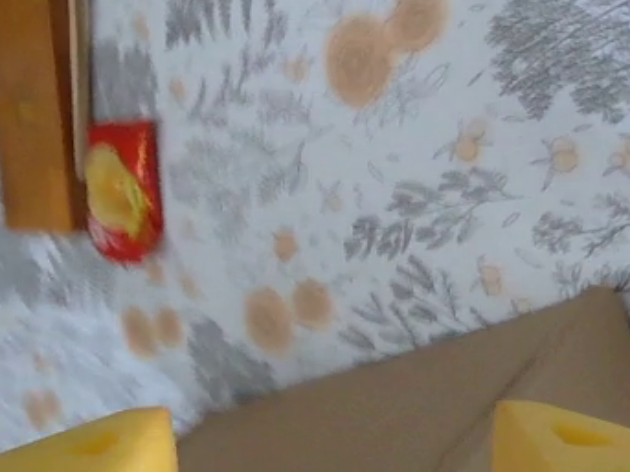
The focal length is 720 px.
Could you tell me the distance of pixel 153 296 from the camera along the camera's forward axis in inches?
20.95

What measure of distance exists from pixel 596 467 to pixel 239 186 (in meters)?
0.385

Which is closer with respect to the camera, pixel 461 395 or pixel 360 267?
pixel 461 395

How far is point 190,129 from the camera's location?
0.470 metres

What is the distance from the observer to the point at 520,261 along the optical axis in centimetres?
32.6

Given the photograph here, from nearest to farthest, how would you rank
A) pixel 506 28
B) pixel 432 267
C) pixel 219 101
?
pixel 506 28, pixel 432 267, pixel 219 101

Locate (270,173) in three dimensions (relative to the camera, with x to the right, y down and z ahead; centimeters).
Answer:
(-2.6, -3.8, 42.7)

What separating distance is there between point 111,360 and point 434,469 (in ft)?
1.395

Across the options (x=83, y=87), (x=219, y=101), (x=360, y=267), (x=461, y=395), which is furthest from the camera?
(x=83, y=87)

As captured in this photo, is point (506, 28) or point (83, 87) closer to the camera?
point (506, 28)

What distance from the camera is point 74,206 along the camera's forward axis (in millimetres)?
562

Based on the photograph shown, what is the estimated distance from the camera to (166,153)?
493 mm

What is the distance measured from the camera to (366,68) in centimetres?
36.5

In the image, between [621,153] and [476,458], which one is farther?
[621,153]

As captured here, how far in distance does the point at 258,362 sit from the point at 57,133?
24.5 cm

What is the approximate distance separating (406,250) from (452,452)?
0.162m

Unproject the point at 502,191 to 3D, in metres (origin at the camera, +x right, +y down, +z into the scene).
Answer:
(0.086, -0.020, 0.326)

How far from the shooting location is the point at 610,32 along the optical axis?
280 mm

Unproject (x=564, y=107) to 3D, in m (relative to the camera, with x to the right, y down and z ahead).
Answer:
(0.106, -0.055, 0.298)

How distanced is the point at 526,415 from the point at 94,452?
0.161ft

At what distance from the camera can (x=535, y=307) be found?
0.326 meters

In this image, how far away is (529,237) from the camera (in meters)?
0.321

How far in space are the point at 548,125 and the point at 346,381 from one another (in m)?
0.169
